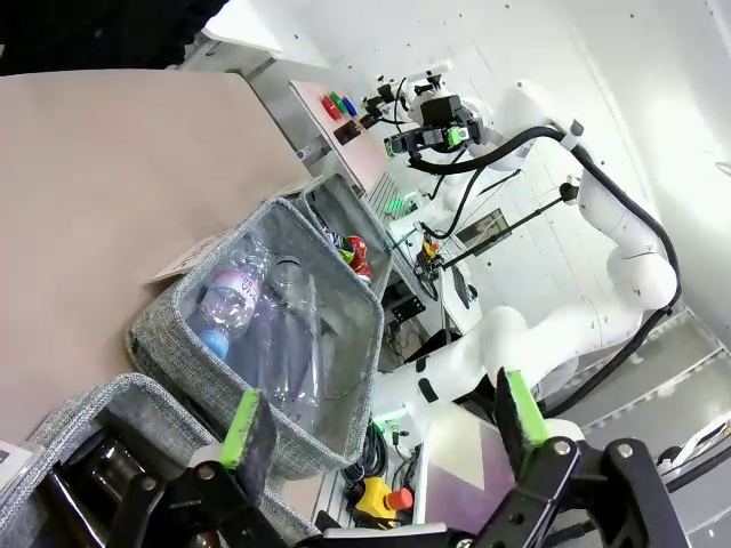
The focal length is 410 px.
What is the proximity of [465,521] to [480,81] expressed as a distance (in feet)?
9.608

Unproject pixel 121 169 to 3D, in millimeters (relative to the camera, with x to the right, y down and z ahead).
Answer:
(-282, -127, 408)

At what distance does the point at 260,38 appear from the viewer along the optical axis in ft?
3.848

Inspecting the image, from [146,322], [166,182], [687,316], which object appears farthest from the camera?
[687,316]

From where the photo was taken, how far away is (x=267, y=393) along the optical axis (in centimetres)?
45.0

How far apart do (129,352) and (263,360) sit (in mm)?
179

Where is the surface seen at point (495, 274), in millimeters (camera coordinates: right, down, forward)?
(1131, -48, 3522)

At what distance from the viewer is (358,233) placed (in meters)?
0.889

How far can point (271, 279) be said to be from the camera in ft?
1.840

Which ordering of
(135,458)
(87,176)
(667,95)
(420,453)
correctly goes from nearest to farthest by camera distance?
(135,458)
(87,176)
(420,453)
(667,95)

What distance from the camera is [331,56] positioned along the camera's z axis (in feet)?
9.467

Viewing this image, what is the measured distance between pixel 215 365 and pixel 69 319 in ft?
0.447

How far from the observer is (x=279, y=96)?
2.991 meters

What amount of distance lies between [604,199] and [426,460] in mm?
694

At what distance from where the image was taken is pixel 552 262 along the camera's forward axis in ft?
11.178

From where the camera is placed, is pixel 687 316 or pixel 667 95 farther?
pixel 687 316

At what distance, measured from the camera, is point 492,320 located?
84.4 cm

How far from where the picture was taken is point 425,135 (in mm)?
619

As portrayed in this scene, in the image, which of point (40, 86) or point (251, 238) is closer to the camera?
point (40, 86)

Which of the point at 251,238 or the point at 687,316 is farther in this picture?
the point at 687,316

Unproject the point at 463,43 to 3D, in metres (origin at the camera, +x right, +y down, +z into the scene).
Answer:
(0.722, -1.763, 2.686)

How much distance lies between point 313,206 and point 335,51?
2592 mm

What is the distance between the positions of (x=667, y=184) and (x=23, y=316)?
3.561 meters
